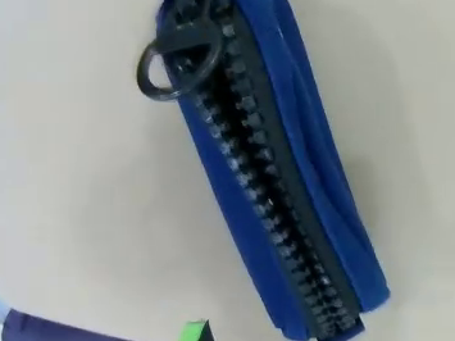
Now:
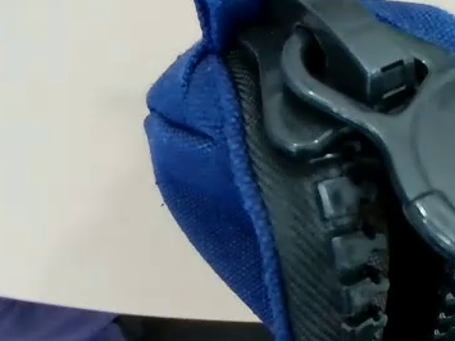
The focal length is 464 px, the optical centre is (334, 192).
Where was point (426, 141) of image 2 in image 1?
moved
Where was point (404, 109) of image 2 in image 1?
moved
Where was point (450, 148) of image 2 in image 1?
moved
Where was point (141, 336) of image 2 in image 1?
hidden
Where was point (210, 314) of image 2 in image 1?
out of view
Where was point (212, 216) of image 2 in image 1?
on the gripper
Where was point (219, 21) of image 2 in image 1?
on the gripper
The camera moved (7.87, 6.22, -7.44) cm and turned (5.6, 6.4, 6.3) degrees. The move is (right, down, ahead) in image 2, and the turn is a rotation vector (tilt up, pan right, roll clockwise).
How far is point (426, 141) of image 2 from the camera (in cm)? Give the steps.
Match in image 1: it moved, so can't triangulate
Estimated depth ≈ 6.9 cm
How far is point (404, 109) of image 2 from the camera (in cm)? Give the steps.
Match in image 1: it moved, so can't triangulate
Estimated depth ≈ 7.1 cm
